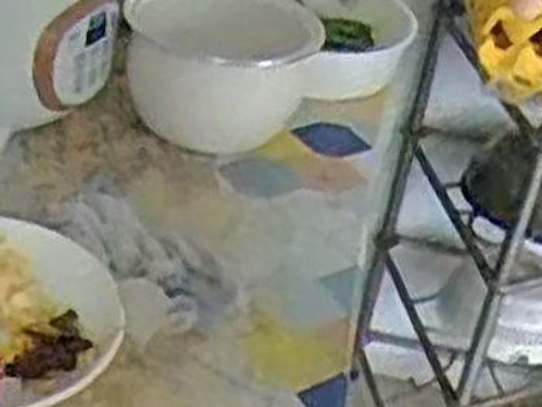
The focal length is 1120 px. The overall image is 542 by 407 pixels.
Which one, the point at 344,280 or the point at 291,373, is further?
the point at 344,280

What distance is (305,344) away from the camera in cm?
82.0

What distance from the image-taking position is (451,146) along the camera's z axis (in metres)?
1.824

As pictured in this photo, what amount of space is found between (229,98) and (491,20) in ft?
1.624

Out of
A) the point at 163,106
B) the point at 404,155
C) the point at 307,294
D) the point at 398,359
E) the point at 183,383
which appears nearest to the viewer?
the point at 183,383

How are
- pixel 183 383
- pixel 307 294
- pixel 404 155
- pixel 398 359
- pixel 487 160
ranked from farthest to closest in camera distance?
pixel 398 359, pixel 404 155, pixel 487 160, pixel 307 294, pixel 183 383

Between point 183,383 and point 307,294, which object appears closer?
point 183,383

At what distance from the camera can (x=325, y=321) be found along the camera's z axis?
84.5 cm

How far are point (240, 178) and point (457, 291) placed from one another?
843 millimetres

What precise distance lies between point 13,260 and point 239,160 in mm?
296

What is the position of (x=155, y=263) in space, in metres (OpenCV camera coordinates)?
(-0.085, 0.044, 0.817)

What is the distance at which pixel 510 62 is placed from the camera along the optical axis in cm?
137.5

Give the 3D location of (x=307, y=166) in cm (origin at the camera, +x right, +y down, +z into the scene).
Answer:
(3.3, -3.4, 102.8)

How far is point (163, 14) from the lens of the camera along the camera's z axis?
105.3 centimetres

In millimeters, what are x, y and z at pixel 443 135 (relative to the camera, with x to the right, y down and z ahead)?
(272, -109, 1807)

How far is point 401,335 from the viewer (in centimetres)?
198.7

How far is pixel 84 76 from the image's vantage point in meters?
0.957

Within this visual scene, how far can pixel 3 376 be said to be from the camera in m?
0.704

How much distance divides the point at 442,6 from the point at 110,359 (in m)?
1.047

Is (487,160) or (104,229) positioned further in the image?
(487,160)

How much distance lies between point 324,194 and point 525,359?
0.840m

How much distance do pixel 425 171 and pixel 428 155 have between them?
2.6cm

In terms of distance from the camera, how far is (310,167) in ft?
3.364
